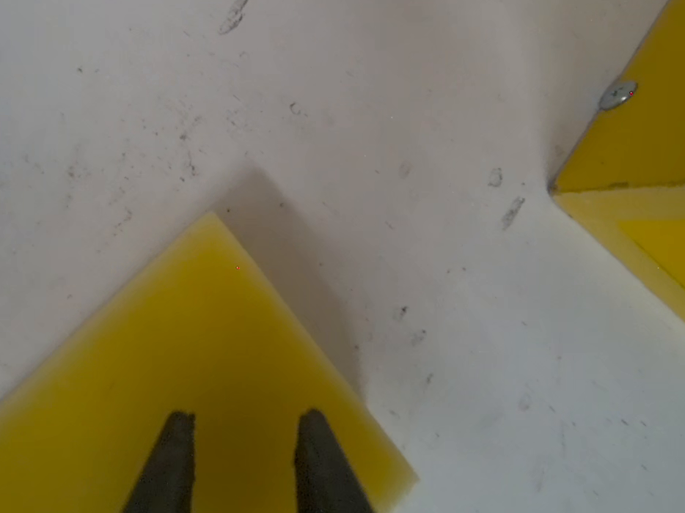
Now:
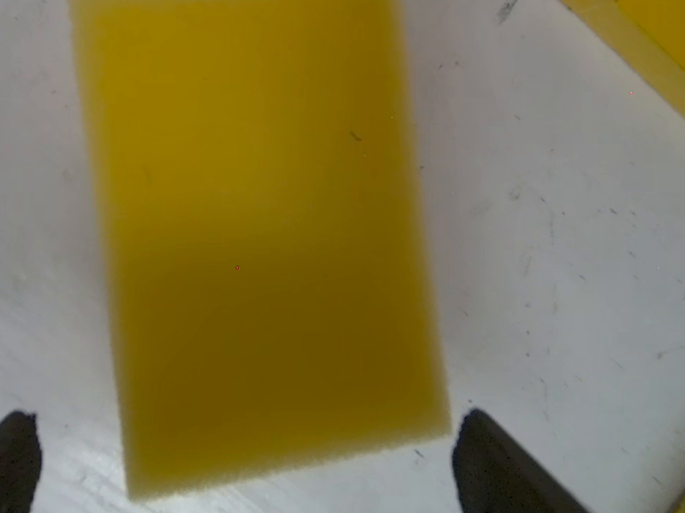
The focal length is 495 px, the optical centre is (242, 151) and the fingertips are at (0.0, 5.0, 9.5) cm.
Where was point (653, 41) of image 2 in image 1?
[653, 258]
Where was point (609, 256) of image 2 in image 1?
[622, 470]
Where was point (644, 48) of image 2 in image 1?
[644, 262]
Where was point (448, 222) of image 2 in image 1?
[458, 433]
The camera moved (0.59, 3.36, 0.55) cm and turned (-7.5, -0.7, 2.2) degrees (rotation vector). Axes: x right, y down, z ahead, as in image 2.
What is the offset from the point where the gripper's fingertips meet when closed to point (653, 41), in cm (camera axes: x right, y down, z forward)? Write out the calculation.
Same point in image 1: (653, 258)
Lens distortion: small, but non-square pixels can throw off triangulation
Estimated depth ~ 13.5 cm
Right of the camera ~ 11.2 cm
Down from the camera ~ -2.8 cm
From the fingertips = (right, down, depth) - fingertips = (11.2, -2.8, 13.5) - (0.0, 5.0, 9.5) = (11.2, -7.8, 4.0) cm
Between the fingers? no
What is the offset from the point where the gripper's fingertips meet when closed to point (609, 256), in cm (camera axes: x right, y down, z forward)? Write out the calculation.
Same point in image 1: (622, 470)
Lens distortion: small, but non-square pixels can throw off triangulation
Estimated depth ~ 14.6 cm
Right of the camera ~ 10.9 cm
Down from the camera ~ 2.9 cm
From the fingertips = (right, down, depth) - fingertips = (10.9, 2.9, 14.6) - (0.0, 5.0, 9.5) = (10.9, -2.1, 5.1) cm
Between the fingers? no
